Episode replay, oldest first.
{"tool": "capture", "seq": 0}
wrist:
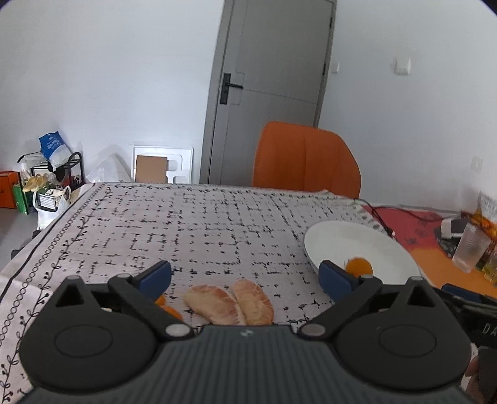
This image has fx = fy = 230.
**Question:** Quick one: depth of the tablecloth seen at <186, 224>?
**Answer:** 38.7 cm.

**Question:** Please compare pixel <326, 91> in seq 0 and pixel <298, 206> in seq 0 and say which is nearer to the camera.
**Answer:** Pixel <298, 206> in seq 0.

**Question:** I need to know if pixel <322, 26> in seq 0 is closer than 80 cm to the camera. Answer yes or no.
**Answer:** No.

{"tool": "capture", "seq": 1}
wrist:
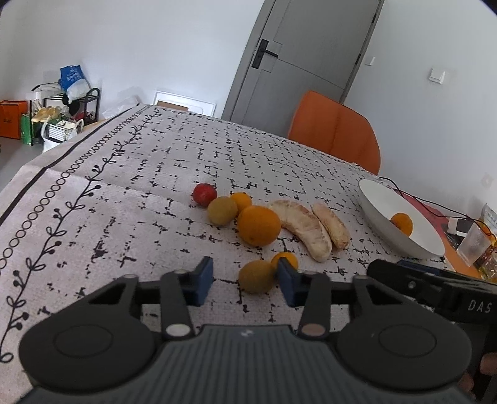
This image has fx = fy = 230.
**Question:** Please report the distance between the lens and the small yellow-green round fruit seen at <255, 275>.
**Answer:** 15.2 cm.

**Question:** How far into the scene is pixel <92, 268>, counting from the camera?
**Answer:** 12.7 cm.

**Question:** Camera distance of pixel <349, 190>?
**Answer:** 41.6 cm.

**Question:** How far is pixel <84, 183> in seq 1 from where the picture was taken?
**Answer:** 18.5 cm.

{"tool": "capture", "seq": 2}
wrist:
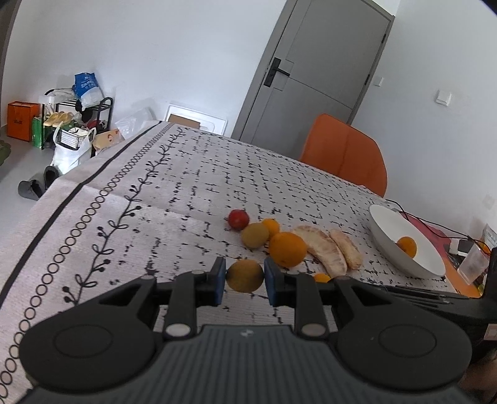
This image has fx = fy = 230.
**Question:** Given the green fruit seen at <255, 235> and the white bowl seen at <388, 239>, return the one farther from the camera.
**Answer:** The white bowl.

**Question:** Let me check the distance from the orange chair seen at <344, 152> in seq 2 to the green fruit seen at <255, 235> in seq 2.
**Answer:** 81.3 cm.

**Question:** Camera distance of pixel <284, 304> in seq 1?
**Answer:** 16.3 cm.

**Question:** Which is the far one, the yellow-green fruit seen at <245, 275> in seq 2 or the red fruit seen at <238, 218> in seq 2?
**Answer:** The red fruit.

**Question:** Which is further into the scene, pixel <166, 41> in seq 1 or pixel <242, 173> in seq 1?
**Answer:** Pixel <166, 41> in seq 1.

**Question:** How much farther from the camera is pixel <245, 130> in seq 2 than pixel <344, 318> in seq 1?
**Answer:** 154.8 cm.

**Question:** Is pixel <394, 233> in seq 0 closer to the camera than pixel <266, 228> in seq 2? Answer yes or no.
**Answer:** No.

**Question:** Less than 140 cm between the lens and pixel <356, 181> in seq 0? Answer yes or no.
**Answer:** Yes.

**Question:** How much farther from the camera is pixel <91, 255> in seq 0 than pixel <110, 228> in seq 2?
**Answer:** 8.4 cm.

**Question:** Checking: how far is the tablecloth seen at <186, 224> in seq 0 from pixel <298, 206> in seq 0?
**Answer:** 25.3 cm.

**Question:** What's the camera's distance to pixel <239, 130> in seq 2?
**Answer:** 171.0 cm.

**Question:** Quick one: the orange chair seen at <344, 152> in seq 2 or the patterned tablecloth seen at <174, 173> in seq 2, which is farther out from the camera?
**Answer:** The orange chair.

